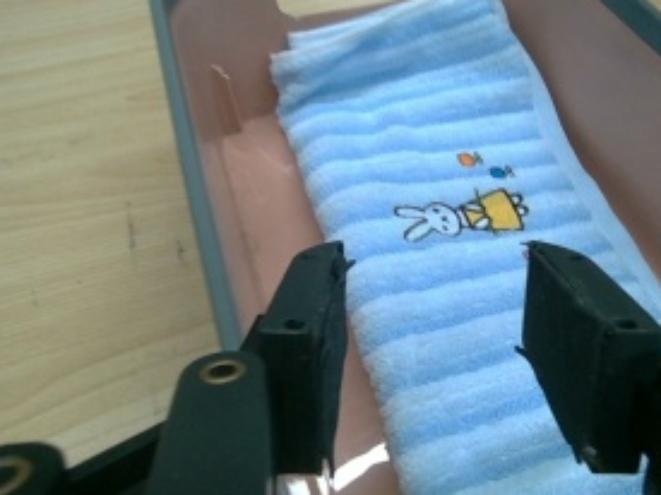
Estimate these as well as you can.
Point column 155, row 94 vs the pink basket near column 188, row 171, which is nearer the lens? That's the pink basket near column 188, row 171.
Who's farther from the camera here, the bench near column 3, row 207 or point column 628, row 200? The bench near column 3, row 207 is further away.
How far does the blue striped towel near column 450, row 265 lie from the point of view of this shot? I'd say 211 mm.
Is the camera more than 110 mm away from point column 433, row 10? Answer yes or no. Yes
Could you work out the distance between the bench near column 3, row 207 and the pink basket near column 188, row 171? Somewhere around 164 mm.
